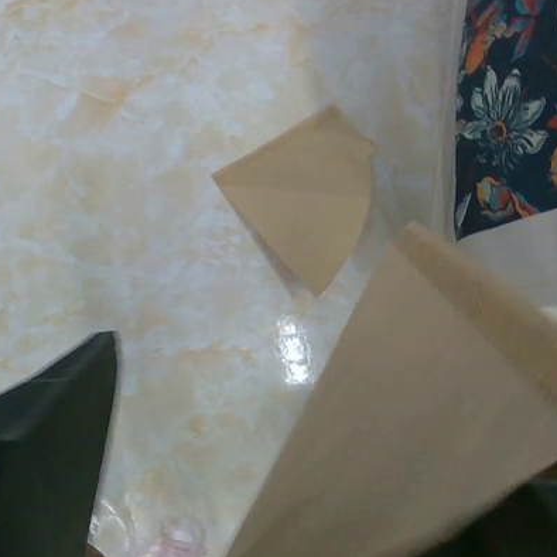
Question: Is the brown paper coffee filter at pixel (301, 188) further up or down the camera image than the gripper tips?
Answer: up

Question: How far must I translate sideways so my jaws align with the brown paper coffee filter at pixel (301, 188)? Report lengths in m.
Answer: right by 0.056 meters

